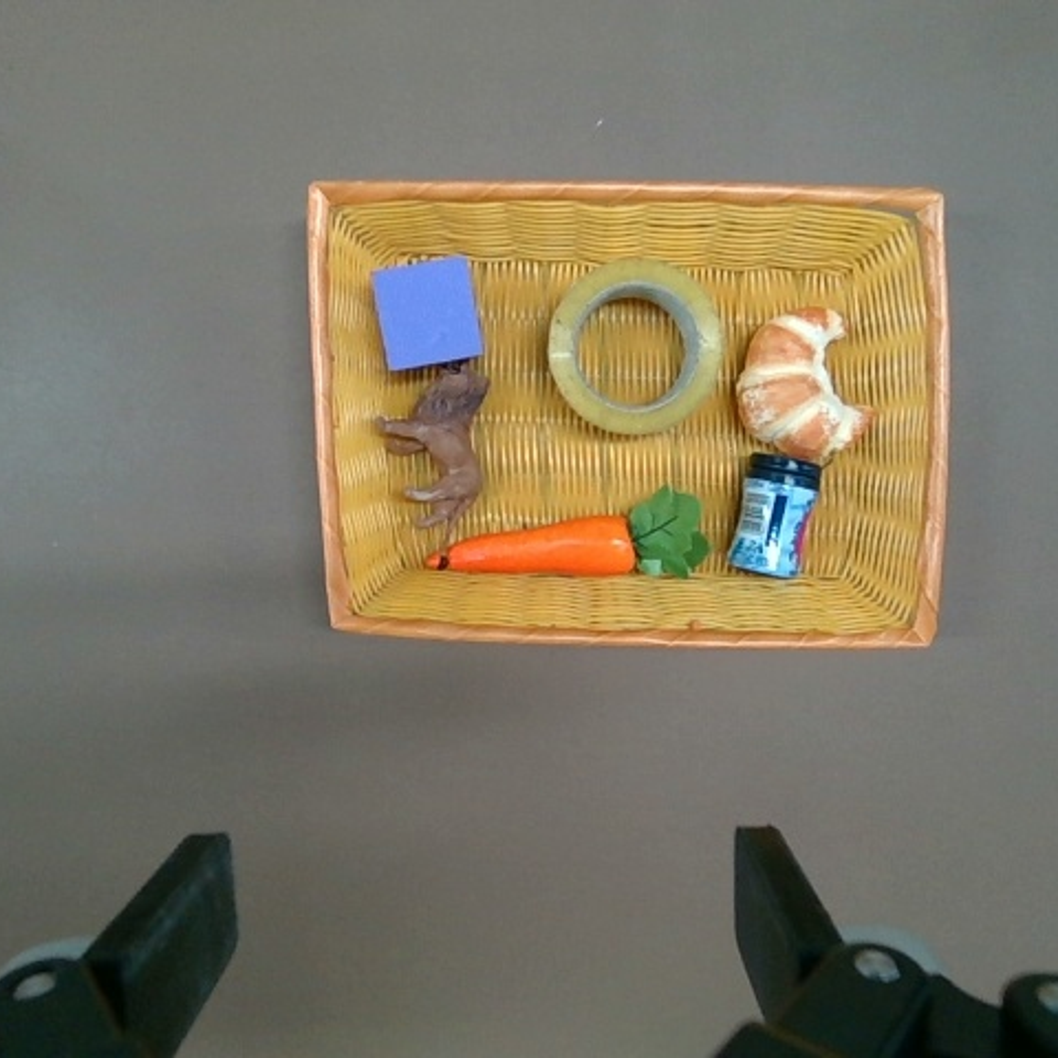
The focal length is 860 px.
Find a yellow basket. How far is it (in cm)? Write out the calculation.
Pixel: (770, 252)
Edges: (316, 415), (946, 415)
Apparent span = 946 - 316 = 630 px
Physical span: about 39.5 cm
Distance = focal length * physical span / apparent span = 860 * 39.5 / 630 = 53.9 cm
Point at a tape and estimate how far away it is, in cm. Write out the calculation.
Pixel: (649, 281)
Edges: (635, 258), (635, 433)
Apparent span = 433 - 258 = 175 px
Physical span: about 10.9 cm
Distance = focal length * physical span / apparent span = 860 * 10.9 / 175 = 53.6 cm
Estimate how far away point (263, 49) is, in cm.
57.7
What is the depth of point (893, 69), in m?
0.570
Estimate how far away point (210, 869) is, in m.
0.140
